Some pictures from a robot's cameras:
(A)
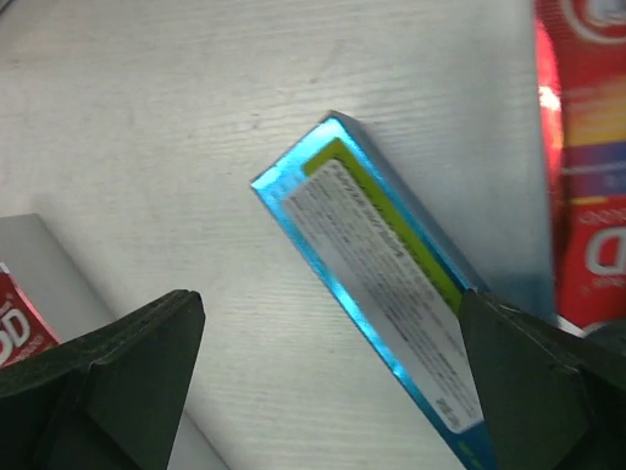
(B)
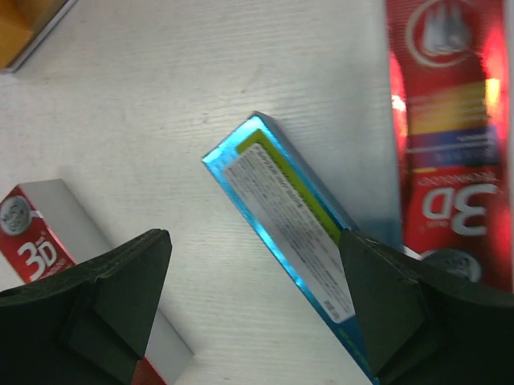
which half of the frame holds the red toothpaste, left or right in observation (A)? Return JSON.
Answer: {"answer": "right"}
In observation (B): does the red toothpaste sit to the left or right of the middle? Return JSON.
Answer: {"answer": "right"}
